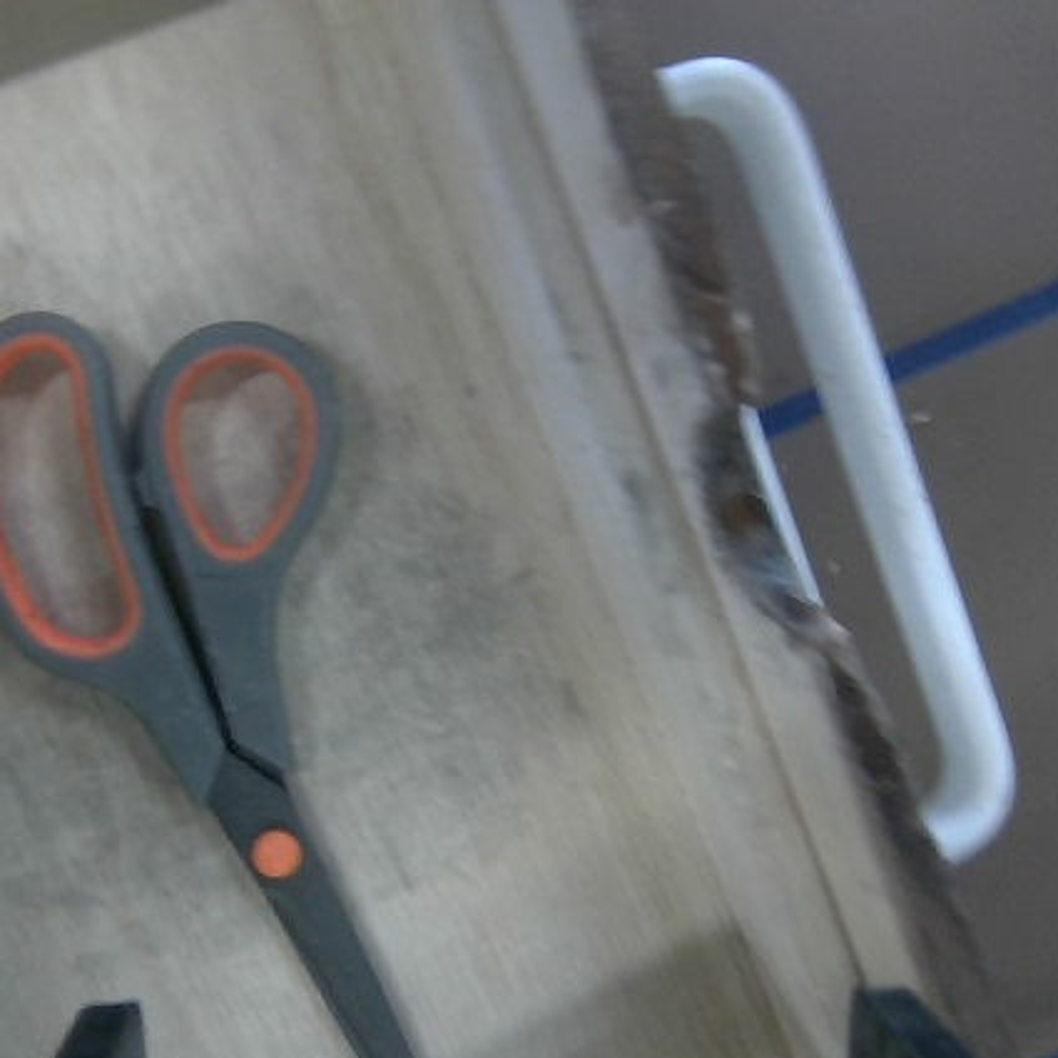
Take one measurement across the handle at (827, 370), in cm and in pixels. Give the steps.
True span ≈ 16.2 cm
Edges: (716, 60), (995, 836)
Span in pixels = √((995 − 716)² + (836 − 60)²) = 825 px
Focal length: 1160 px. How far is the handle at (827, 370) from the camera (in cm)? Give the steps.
Distance = focal length × true span / span in pixels = 1160 × 16.2 / 825 = 22.8 cm
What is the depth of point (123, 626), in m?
0.243
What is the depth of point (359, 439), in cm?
24.8
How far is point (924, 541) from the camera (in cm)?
23.1
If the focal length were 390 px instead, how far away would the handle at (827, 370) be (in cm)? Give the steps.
Distance = focal length × true span / span in pixels = 390 × 16.2 / 825 = 7.7 cm
